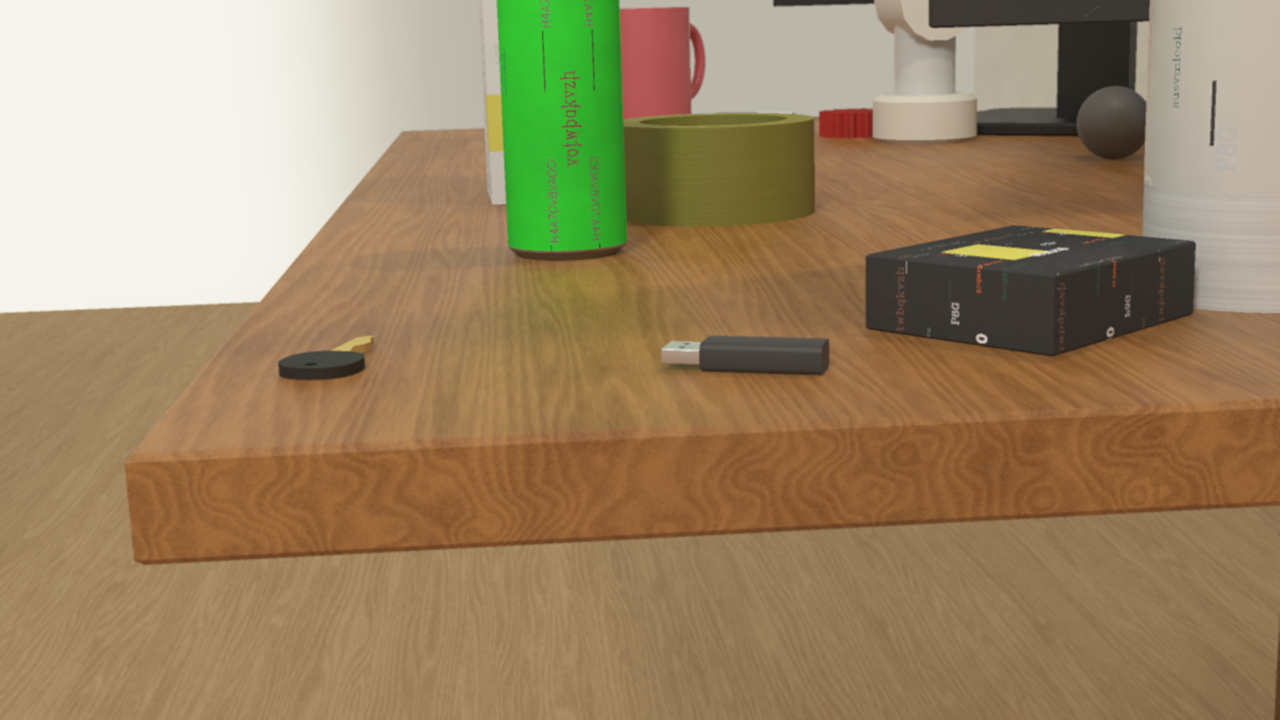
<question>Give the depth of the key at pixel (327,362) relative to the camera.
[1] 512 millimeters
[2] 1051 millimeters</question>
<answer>1</answer>
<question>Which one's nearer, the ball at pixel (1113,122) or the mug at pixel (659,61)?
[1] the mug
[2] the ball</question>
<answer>2</answer>
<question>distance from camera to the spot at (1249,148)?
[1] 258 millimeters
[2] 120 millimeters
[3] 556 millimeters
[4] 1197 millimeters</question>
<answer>3</answer>
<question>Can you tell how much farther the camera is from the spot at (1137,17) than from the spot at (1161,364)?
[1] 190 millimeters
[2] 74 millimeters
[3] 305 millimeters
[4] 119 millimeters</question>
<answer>1</answer>
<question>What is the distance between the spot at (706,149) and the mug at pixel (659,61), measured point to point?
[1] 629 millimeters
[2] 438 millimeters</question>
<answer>1</answer>
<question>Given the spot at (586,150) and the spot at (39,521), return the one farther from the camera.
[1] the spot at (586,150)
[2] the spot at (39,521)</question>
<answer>2</answer>
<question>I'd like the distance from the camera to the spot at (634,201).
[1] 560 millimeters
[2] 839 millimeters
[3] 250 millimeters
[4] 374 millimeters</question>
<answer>2</answer>
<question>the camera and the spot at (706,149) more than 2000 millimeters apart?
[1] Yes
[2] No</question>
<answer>2</answer>
